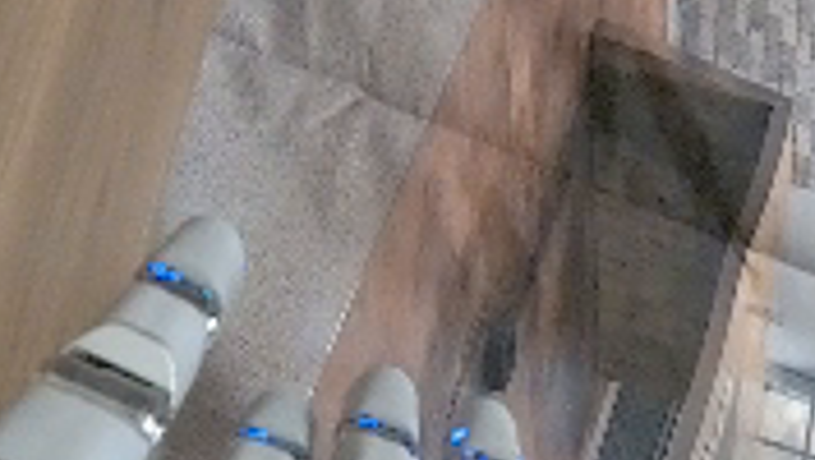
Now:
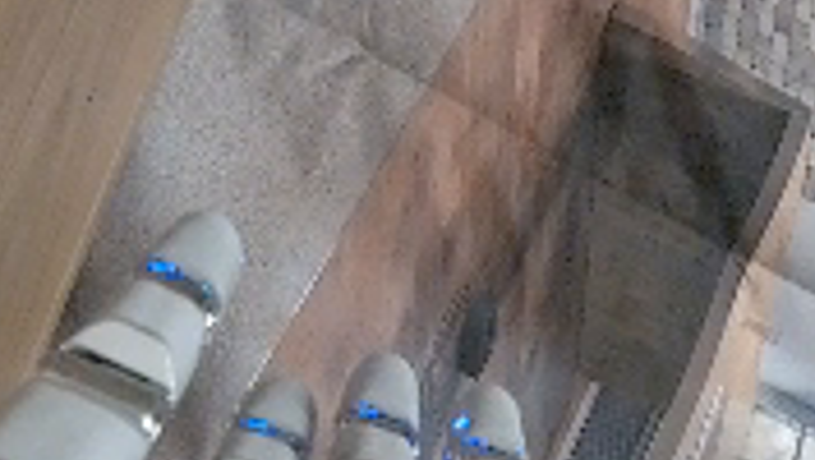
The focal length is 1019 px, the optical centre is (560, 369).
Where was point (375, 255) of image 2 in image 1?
[396, 288]
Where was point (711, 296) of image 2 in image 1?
[715, 288]
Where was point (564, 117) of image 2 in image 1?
[560, 135]
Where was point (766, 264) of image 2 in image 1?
[763, 250]
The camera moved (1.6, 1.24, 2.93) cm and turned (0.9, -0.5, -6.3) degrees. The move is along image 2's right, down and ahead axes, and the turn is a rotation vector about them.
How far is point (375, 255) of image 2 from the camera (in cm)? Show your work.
In image 1: (396, 288)
Lens distortion: small, but non-square pixels can throw off triangulation
Estimated depth ≈ 51.8 cm
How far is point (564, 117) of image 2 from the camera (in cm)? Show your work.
In image 1: (560, 135)
Lens distortion: small, but non-square pixels can throw off triangulation
Estimated depth ≈ 54.1 cm
